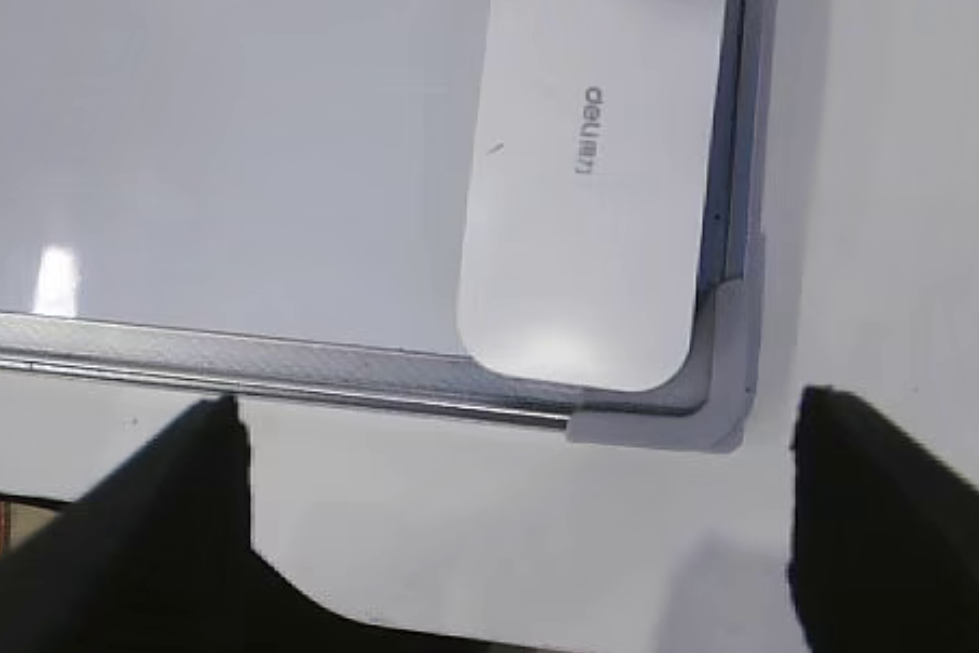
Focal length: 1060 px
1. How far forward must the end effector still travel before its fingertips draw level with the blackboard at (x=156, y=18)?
Looks like 23.2 cm.
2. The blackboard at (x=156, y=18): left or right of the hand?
Pretty sure it's left.
